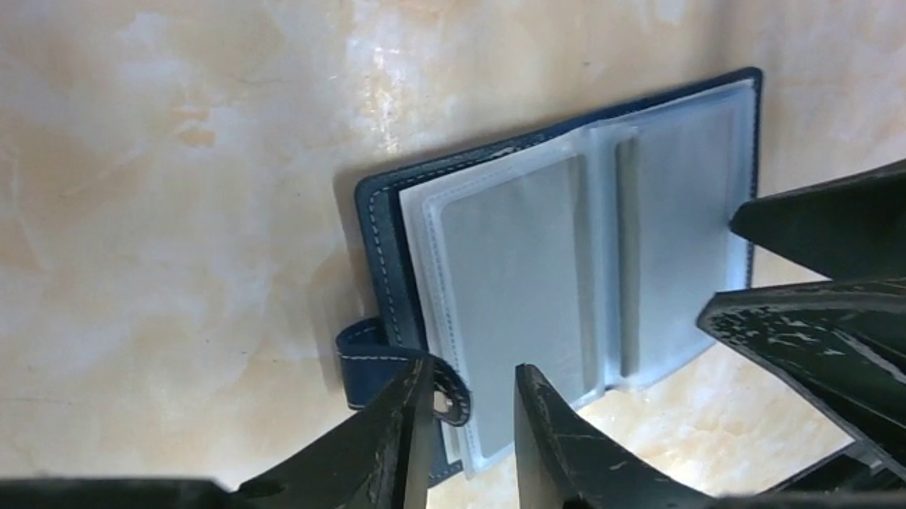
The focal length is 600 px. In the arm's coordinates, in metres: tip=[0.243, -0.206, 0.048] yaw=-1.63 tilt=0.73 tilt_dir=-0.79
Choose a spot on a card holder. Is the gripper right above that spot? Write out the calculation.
Card holder: at (555, 252)
Where the gripper would land: (423, 343)
Offset right in the image ≈ 0.047 m
Offset up in the image ≈ 0.020 m
Image right, in the arm's axes = (cos(yaw), sin(yaw)) = (cos(-1.63), sin(-1.63)) = (-0.059, -0.998)
Image up, in the arm's axes = (-sin(yaw), cos(yaw)) = (0.998, -0.059)
Move = offset right * image right + offset up * image up = 0.047 * (-0.059, -0.998) + 0.020 * (0.998, -0.059) = (0.017, -0.048) m
Target = tip + move = (0.243, -0.206) + (0.017, -0.048) = (0.260, -0.254) m
Distance to move = sqrt(0.017^2 + (-0.048)^2) = 0.051 m
Lined up (within 0.02 m)? 0.051 >= 0.02, so no
